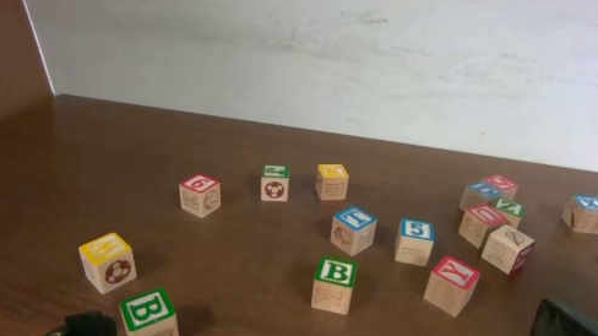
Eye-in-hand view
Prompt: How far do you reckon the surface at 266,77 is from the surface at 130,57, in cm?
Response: 22.5 centimeters

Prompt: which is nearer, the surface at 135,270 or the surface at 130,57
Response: the surface at 135,270

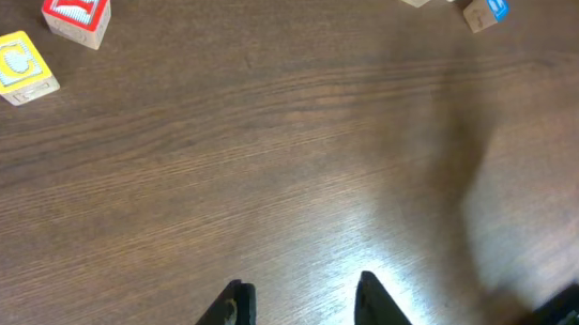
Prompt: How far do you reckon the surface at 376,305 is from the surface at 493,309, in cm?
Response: 43.3 centimeters

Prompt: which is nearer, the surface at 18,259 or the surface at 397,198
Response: the surface at 18,259

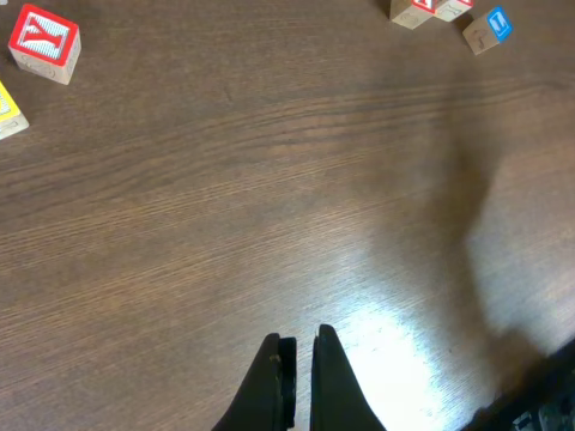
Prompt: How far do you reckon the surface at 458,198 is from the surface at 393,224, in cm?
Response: 9.3 centimeters

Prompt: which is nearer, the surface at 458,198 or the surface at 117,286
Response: the surface at 117,286

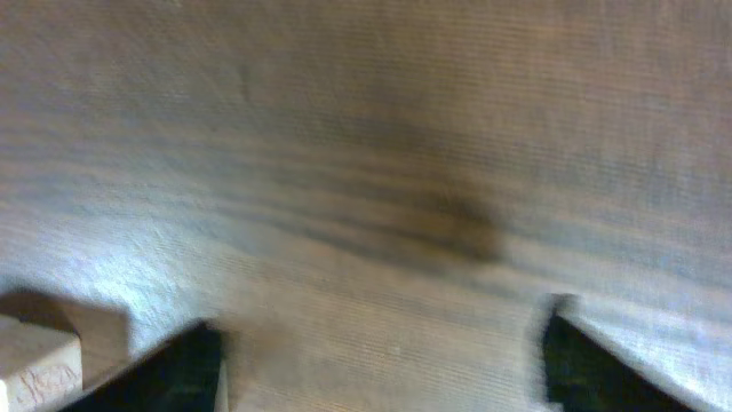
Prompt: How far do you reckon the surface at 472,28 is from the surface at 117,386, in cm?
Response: 12.0 centimeters

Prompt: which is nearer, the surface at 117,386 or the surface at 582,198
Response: the surface at 117,386

